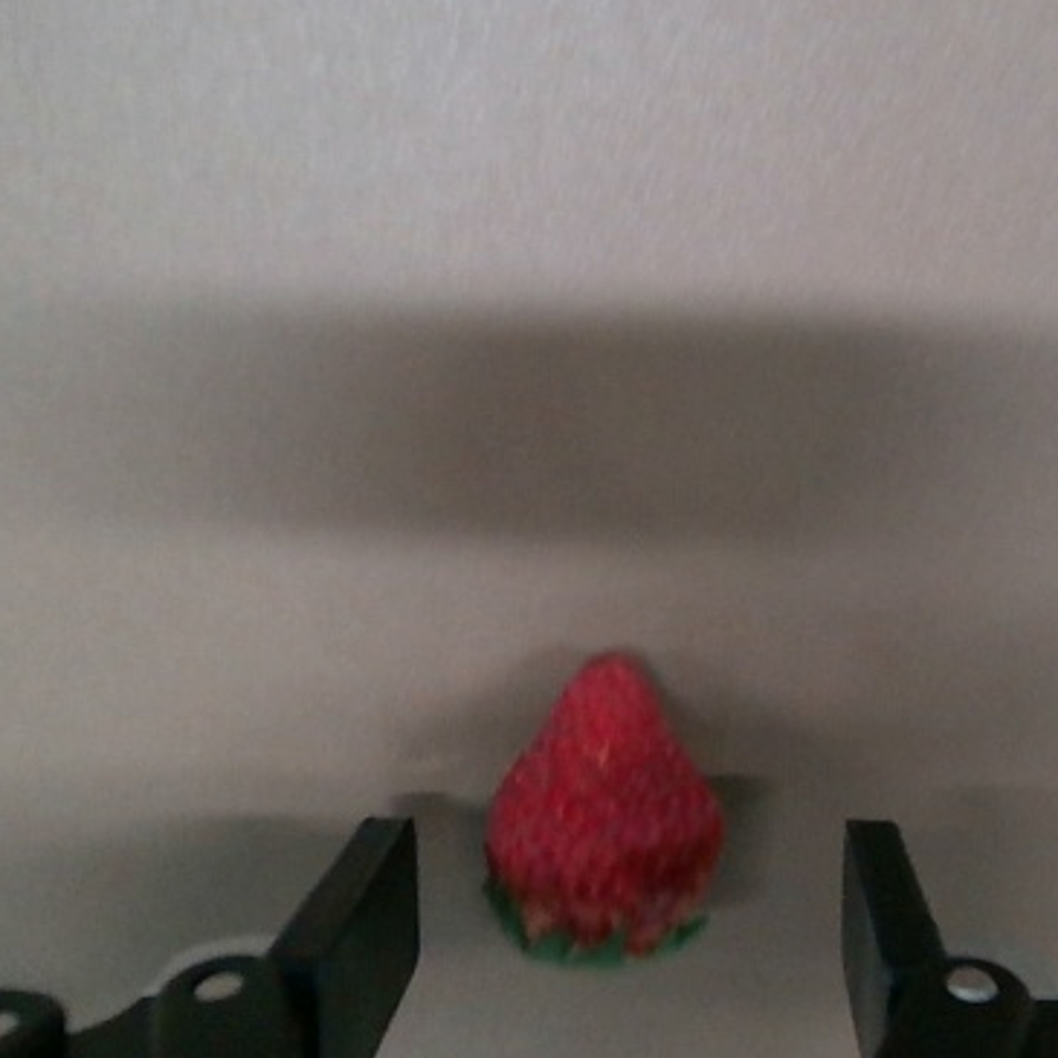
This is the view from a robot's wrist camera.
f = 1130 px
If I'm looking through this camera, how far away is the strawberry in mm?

145

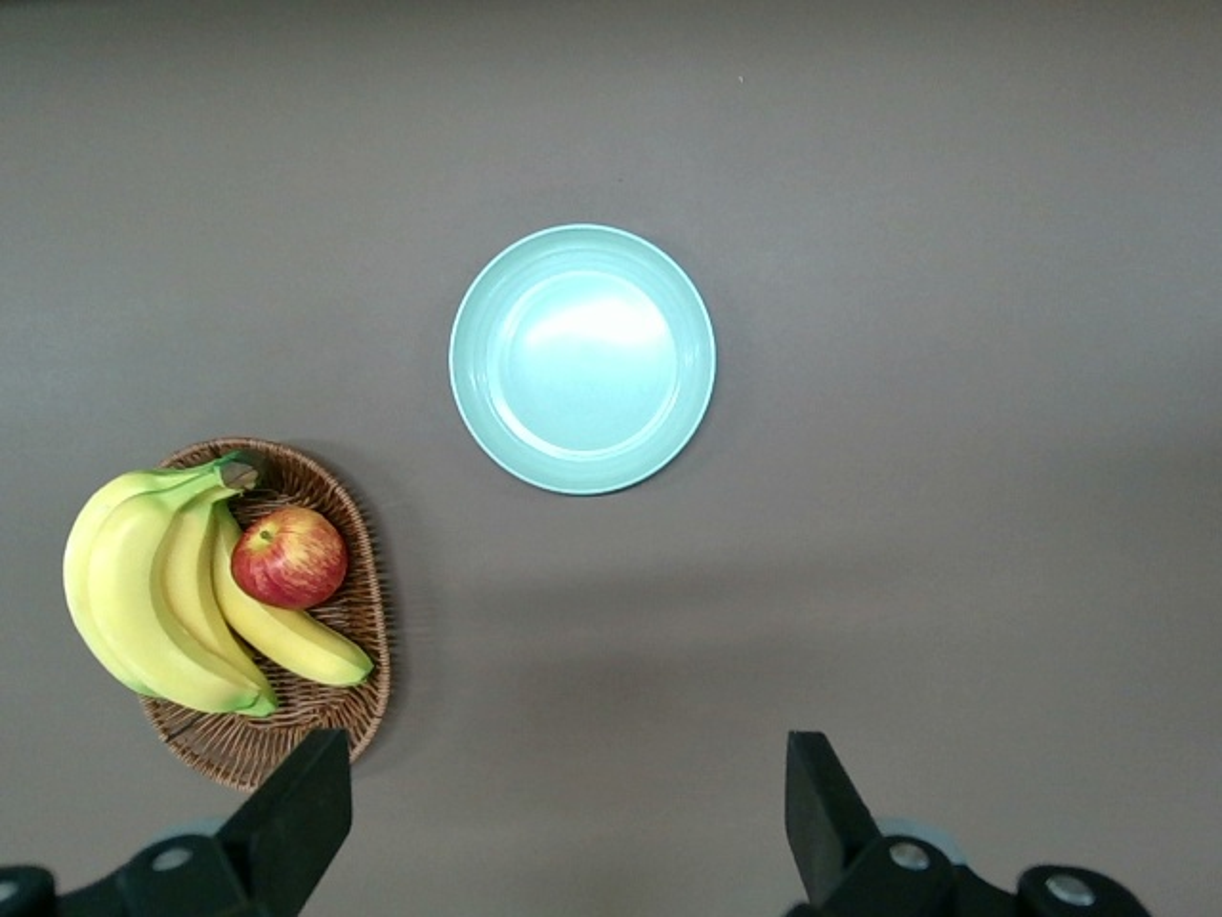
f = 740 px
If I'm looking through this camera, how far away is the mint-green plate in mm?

563

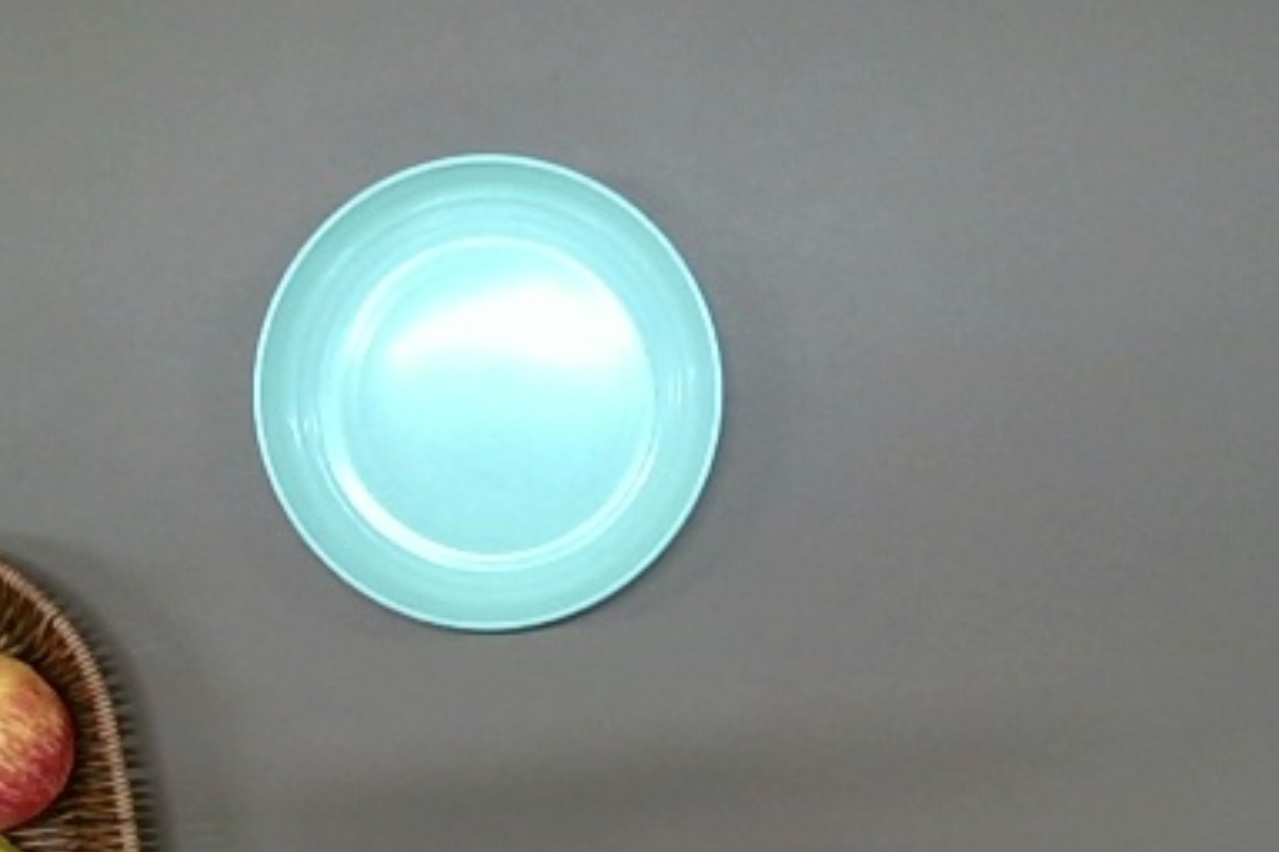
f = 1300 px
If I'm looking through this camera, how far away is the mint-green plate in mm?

559

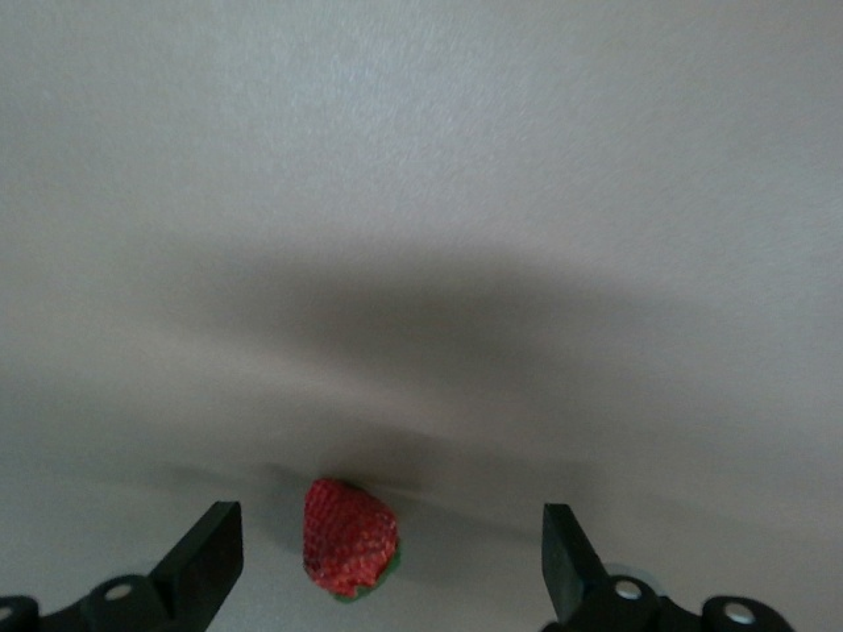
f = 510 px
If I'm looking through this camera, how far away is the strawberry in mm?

167

